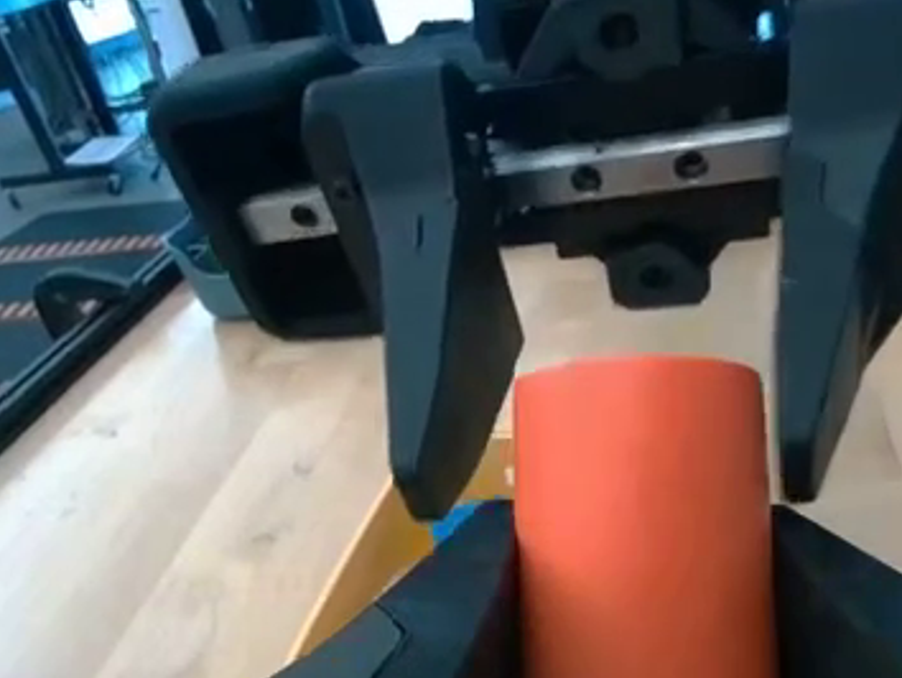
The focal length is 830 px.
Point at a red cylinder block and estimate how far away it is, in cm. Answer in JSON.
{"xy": [643, 582], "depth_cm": 8.1}
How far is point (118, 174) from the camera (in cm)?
395.8
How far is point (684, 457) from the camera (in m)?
0.082
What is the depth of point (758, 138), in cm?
14.9
